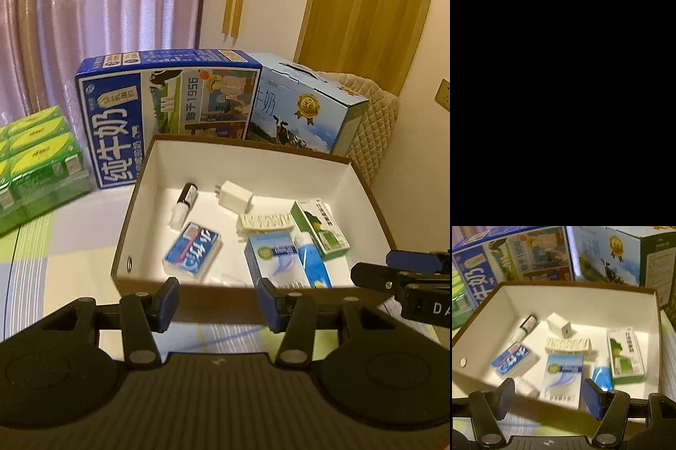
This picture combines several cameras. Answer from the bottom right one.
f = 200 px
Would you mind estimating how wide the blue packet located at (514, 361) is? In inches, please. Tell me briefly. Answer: 3.1 inches wide.
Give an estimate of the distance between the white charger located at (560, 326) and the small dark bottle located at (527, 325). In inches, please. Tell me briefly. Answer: ~3.6 inches
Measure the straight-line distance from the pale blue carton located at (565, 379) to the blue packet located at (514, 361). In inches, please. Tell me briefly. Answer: Roughly 4.5 inches in a straight line.
